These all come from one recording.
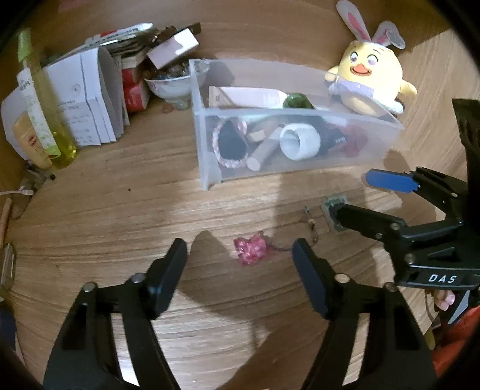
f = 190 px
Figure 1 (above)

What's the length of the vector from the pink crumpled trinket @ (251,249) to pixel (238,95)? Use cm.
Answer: About 21.2cm.
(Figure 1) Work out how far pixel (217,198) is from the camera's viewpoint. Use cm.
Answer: About 16.1cm.
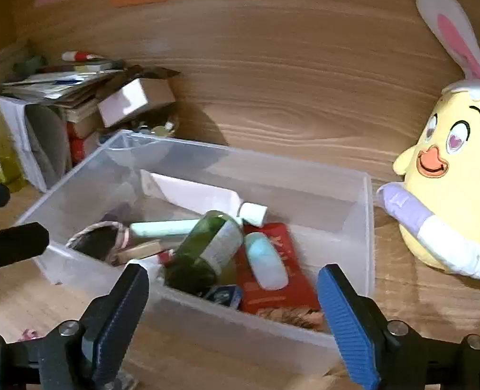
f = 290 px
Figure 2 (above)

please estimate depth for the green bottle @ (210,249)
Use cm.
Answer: About 21.8cm.
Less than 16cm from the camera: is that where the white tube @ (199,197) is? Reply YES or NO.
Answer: NO.
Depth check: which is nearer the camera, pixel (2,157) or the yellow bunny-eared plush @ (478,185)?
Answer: The yellow bunny-eared plush @ (478,185).
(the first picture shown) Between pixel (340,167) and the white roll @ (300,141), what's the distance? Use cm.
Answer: About 9.0cm.
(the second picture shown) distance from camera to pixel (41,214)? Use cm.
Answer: About 20.4cm.
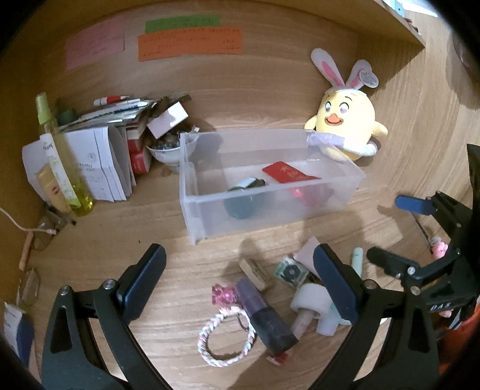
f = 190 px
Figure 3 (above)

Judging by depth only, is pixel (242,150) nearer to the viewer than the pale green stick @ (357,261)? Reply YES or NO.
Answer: NO.
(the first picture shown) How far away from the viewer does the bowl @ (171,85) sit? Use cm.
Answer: About 21.5cm.
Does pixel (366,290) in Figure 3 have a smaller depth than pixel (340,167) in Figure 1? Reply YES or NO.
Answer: YES.
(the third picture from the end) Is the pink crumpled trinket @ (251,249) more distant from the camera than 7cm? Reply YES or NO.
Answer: YES.
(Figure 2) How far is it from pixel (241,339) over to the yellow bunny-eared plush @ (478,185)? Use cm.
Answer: About 20.3cm.
